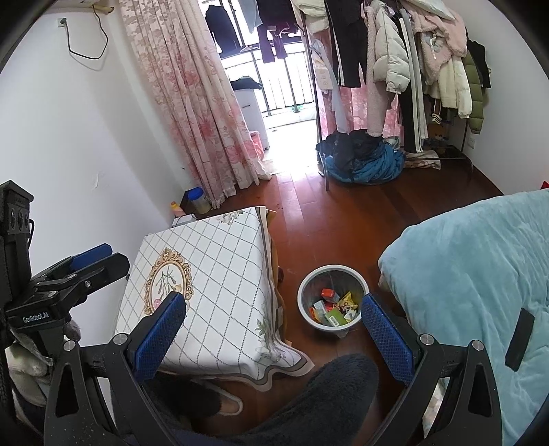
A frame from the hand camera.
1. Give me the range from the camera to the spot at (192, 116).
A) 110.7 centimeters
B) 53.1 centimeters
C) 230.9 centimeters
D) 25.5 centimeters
A
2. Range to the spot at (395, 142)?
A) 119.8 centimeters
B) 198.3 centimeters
A
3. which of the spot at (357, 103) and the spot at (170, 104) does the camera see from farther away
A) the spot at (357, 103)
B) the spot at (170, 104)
A
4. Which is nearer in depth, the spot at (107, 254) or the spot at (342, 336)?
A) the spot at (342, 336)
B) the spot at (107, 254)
B
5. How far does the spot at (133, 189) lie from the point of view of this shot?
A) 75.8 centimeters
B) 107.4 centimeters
B
